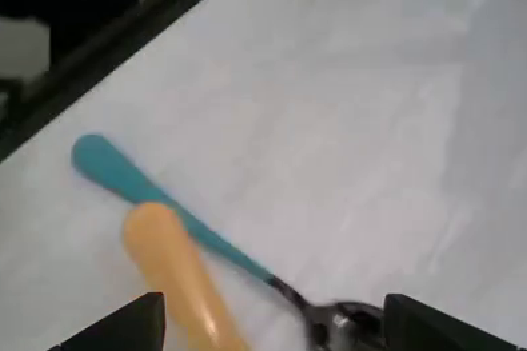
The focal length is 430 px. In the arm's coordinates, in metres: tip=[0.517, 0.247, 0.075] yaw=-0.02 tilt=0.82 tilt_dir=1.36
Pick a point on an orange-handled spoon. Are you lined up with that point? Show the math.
Orange-handled spoon: at (198, 316)
Where the gripper would land if lowered vertically: (240, 345)
Gap right in the image ≈ -0.015 m
Gap up in the image ≈ 0.009 m
Image right, in the arm's axes = (cos(yaw), sin(yaw)) = (cos(-0.02), sin(-0.02)) = (1.000, -0.020)
Image up, in the arm's axes = (-sin(yaw), cos(yaw)) = (0.020, 1.000)
Move = gap right * image right + gap up * image up = -0.015 * (1.000, -0.020) + 0.009 * (0.020, 1.000) = (-0.015, 0.009) m
Target = tip + move = (0.517, 0.247) + (-0.015, 0.009) = (0.502, 0.256) m
Distance to move = sqrt((-0.015)^2 + 0.009^2) = 0.017 m
Lined up (within 0.02 m)? 0.017 < 0.02, so yes
